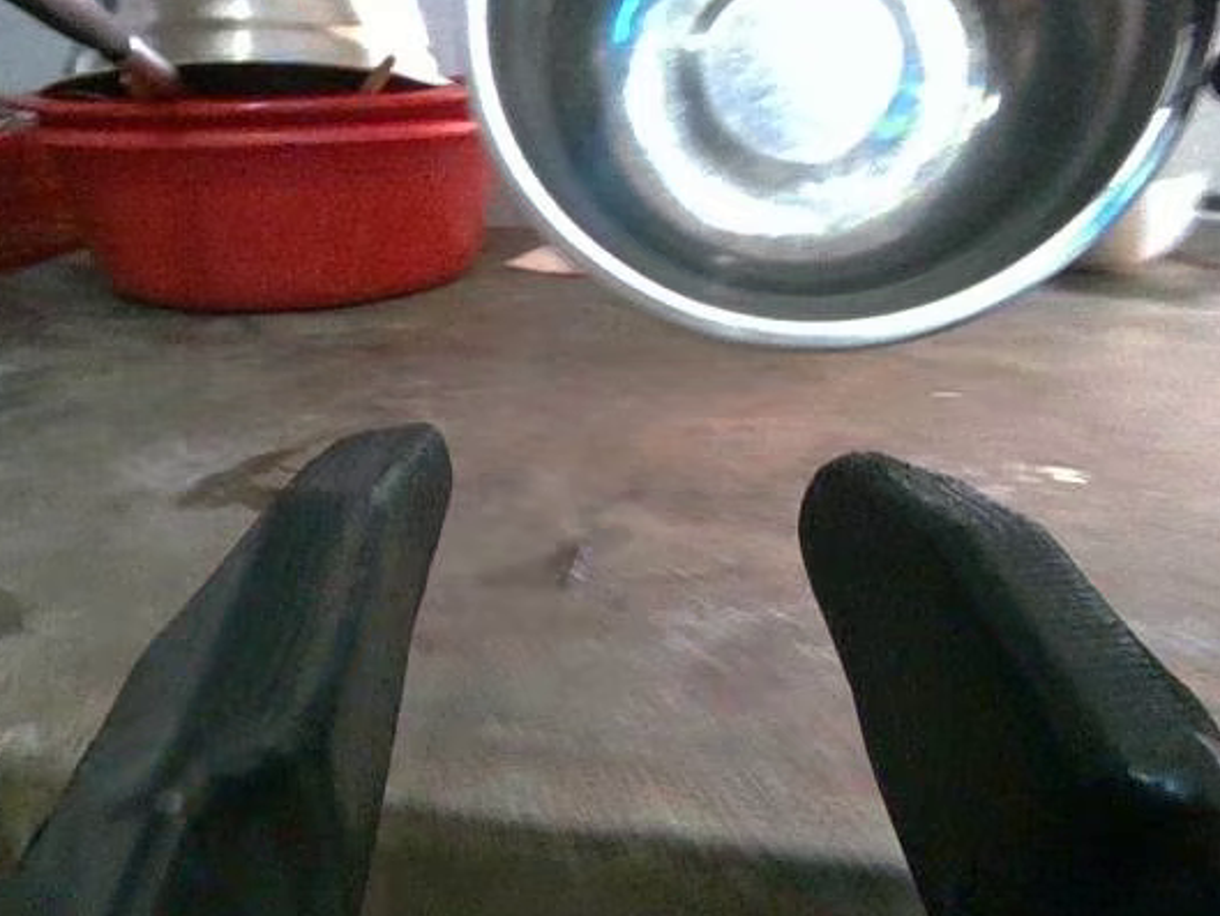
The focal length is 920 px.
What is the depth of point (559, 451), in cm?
30.9
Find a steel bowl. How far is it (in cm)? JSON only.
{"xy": [794, 93], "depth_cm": 19.1}
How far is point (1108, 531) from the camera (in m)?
0.26
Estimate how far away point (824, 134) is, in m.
0.19
